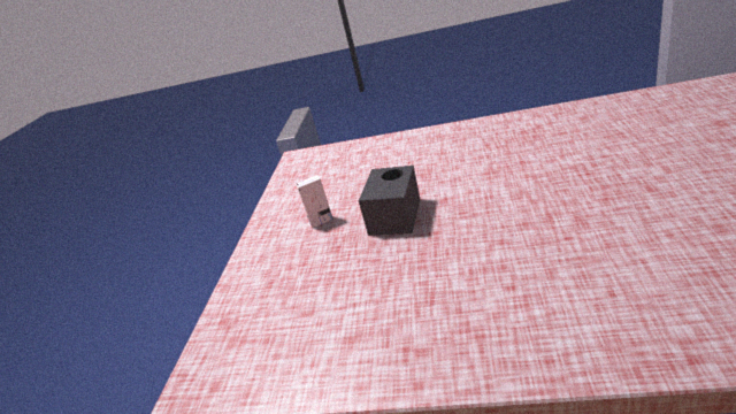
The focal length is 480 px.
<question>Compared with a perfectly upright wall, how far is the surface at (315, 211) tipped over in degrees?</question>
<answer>0</answer>
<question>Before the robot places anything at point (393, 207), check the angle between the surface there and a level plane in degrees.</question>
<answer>90</answer>
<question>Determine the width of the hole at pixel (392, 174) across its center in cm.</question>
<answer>2.9</answer>
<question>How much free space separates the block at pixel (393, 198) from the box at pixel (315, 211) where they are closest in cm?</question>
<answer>5.8</answer>
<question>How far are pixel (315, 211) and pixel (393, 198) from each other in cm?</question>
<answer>12.5</answer>
